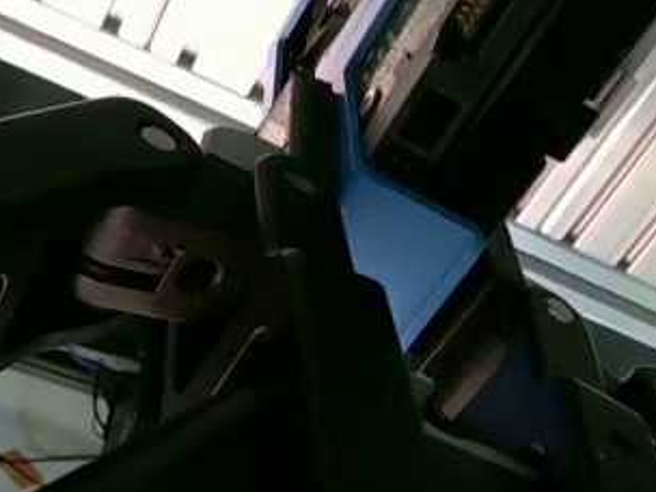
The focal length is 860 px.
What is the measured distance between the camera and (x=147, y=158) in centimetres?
10.3

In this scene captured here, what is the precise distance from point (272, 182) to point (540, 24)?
0.04 metres

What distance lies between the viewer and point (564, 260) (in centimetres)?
49.9

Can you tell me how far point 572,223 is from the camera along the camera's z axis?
0.49 m

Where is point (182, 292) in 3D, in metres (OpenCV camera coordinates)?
(-0.018, 0.006, 0.108)

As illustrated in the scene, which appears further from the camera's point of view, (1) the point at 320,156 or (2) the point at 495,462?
(1) the point at 320,156

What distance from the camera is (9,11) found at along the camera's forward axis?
0.41 m

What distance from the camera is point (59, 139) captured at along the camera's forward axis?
99mm

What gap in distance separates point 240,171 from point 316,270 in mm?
27

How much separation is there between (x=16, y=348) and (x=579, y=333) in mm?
78

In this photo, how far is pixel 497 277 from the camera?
0.13 meters

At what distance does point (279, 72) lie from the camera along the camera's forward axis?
0.22 metres

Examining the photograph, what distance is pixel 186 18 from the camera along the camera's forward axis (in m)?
0.42

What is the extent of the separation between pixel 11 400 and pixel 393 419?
1.45 metres

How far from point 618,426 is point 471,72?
0.05 meters

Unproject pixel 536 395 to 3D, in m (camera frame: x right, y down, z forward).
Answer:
(0.026, 0.019, 0.108)

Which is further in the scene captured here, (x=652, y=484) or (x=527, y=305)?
(x=527, y=305)

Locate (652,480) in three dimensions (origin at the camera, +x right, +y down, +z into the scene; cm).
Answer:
(3.5, 2.5, 9.2)

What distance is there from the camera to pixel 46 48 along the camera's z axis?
421 mm

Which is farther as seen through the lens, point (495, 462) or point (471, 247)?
point (471, 247)

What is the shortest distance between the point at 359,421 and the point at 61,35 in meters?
0.39
